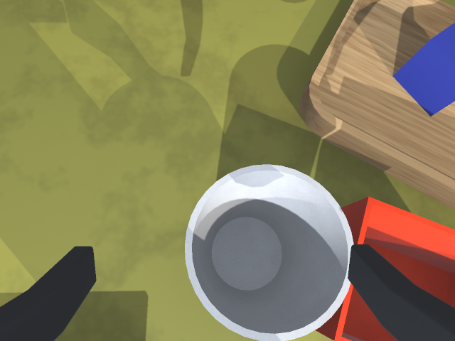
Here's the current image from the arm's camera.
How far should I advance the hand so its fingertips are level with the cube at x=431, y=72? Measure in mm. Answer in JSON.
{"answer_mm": 129}
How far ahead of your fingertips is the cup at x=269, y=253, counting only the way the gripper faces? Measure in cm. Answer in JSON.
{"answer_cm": 8.3}
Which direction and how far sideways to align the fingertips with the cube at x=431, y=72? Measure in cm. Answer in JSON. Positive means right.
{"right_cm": 15.4}
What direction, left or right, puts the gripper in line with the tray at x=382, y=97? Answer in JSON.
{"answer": "right"}
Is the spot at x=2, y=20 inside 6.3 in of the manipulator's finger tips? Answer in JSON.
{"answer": false}
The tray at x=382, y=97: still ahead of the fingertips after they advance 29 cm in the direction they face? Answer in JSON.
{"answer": false}
